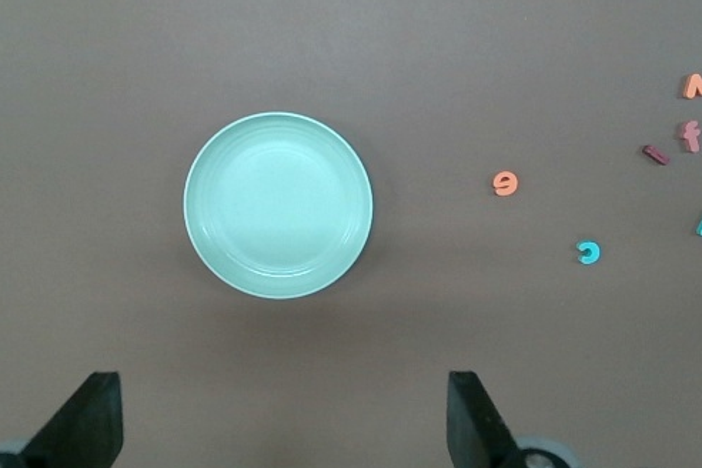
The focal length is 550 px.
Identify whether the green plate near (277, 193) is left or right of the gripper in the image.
left
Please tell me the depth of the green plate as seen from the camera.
0.593m
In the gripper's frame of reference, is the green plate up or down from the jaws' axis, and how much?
up by 0.005m
